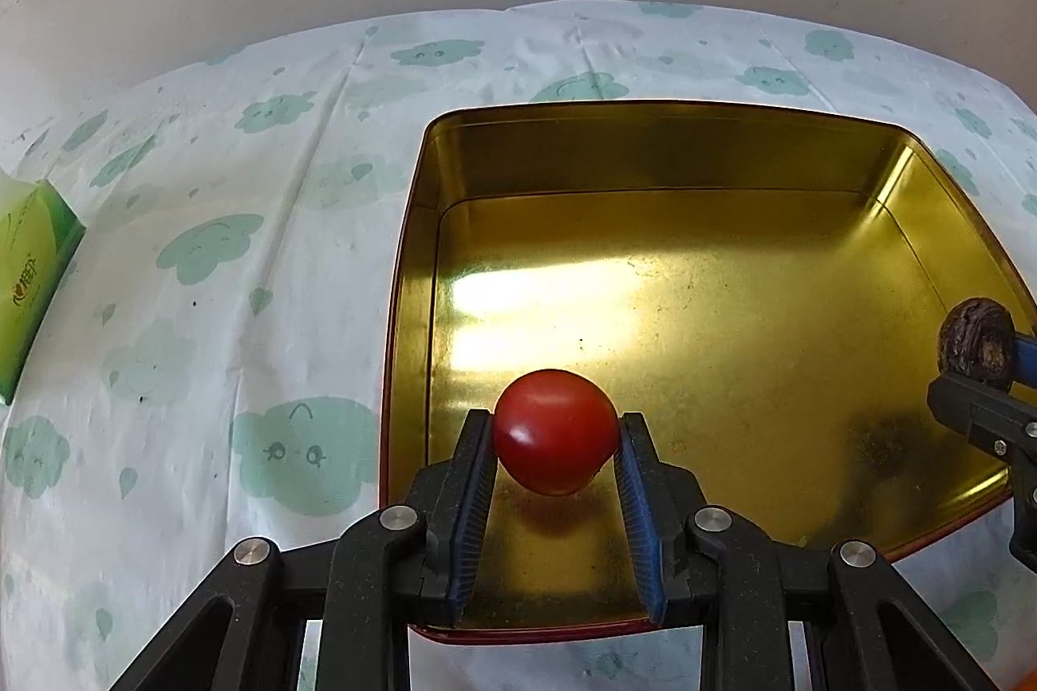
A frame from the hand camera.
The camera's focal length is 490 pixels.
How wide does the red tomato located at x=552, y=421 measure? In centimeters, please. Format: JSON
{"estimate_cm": 2.9}

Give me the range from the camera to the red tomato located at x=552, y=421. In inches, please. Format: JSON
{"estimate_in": 4.2}

